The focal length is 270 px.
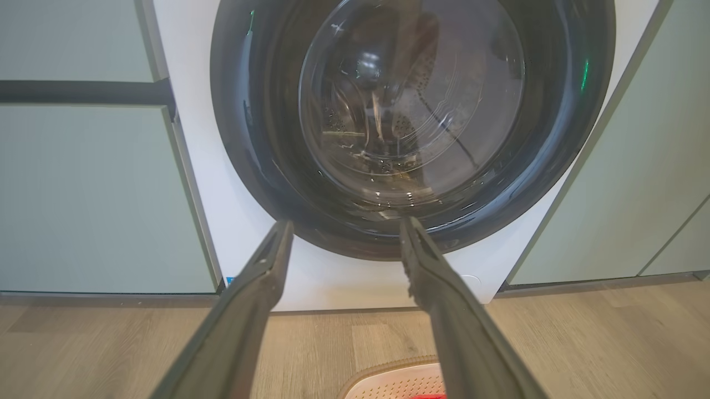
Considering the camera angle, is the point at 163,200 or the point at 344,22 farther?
the point at 163,200

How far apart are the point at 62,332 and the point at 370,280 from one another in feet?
2.19

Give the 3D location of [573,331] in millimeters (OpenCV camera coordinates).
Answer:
(543, 342, 645)

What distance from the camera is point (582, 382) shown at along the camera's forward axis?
544 mm

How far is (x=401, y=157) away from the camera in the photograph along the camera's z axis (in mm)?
427

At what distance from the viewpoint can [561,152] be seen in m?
0.38

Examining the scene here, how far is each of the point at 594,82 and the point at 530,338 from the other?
57.7cm

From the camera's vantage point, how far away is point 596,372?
0.56 meters

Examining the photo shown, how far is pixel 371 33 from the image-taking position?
1.054 feet

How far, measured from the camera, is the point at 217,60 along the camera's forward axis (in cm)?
27.9

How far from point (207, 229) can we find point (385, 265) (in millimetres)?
324

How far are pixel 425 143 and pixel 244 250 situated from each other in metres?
0.35

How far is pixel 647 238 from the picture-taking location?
618 millimetres

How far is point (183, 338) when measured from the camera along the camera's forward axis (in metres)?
0.56

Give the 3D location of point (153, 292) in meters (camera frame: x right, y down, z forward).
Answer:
(-0.403, 0.203, 0.540)

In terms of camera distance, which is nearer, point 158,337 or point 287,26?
point 287,26

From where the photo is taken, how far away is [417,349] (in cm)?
58.0

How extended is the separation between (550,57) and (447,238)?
0.929 ft

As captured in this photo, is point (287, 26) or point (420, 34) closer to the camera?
point (287, 26)

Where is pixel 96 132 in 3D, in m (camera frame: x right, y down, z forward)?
(-0.333, -0.078, 0.341)

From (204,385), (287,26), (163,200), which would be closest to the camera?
(204,385)

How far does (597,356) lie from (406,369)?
0.52 metres

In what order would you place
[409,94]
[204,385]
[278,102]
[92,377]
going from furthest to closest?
[92,377], [409,94], [278,102], [204,385]
